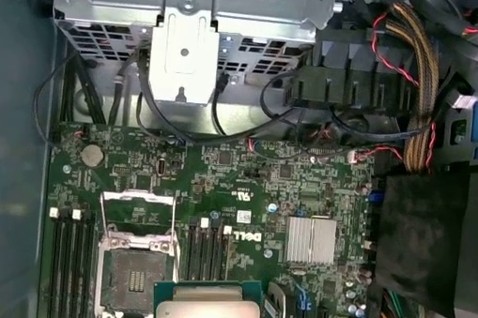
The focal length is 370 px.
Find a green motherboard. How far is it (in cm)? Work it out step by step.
Position in the image: (251, 216)
Endpoints: (43, 244), (360, 265)
Apparent size = sqrt((360 - 43)^2 + (265 - 244)^2) = 318 px
Actual size ≈ 30.1 cm
Depth = focal length * actual size / apparent size = 370 * 30.1 / 318 = 35.0 cm
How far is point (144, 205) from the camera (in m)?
0.350
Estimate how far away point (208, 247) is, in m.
0.346
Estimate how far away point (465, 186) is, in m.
0.240
